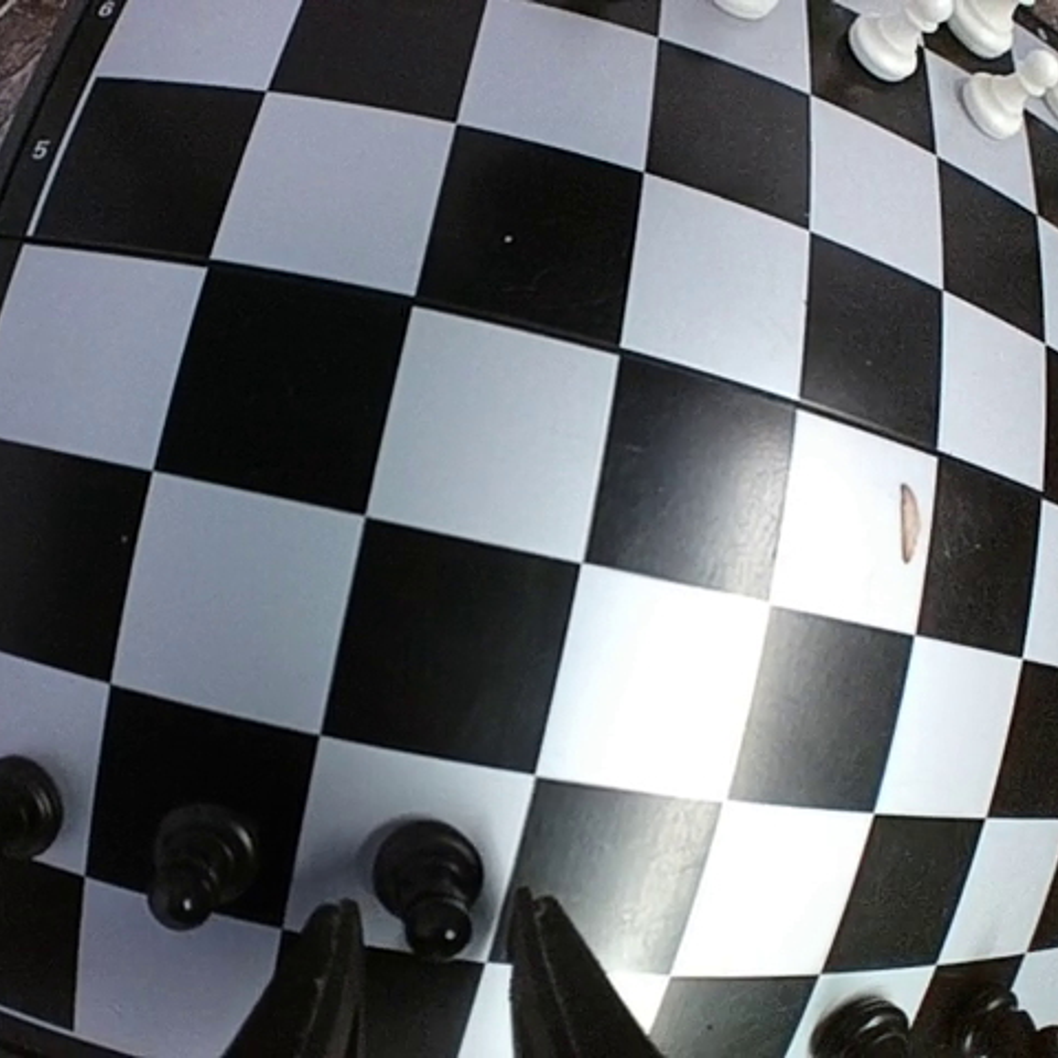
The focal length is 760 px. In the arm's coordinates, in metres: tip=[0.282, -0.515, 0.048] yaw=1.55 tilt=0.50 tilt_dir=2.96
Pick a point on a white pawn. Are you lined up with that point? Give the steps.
White pawn: pixel (887, 42)
Spot straight below the gripper: (438, 933)
Error right in the image ≈ 0.094 m
Error up in the image ≈ 0.150 m
Image right, in the arm's axes = (cos(yaw), sin(yaw)) = (cos(1.55), sin(1.55)) = (0.021, 1.000)
Image up, in the arm's axes = (-sin(yaw), cos(yaw)) = (-1.000, 0.021)
Move = error right · image right + error up · image up = 0.094 · (0.021, 1.000) + 0.150 · (-1.000, 0.021) = (-0.148, 0.097) m
New position = tip + move = (0.282, -0.515) + (-0.148, 0.097) = (0.134, -0.418) m
Length of the move = √((-0.148)² + 0.097²) = 0.177 m
Lined up (within 0.02 m)? 0.177 ≥ 0.02, so no
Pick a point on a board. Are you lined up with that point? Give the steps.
Board: pixel (574, 435)
Spot straight below the gripper: (438, 933)
Error right in the image ≈ 0.022 m
Error up in the image ≈ 0.068 m
Image right, in the arm's axes = (cos(yaw), sin(yaw)) = (cos(1.55), sin(1.55)) = (0.021, 1.000)
Image up, in the arm's axes = (-sin(yaw), cos(yaw)) = (-1.000, 0.021)
Move = error right · image right + error up · image up = 0.022 · (0.021, 1.000) + 0.068 · (-1.000, 0.021) = (-0.068, 0.023) m
New position = tip + move = (0.282, -0.515) + (-0.068, 0.023) = (0.214, -0.492) m
Length of the move = √((-0.068)² + 0.023²) = 0.072 m
Lined up (within 0.02 m)? 0.072 ≥ 0.02, so no
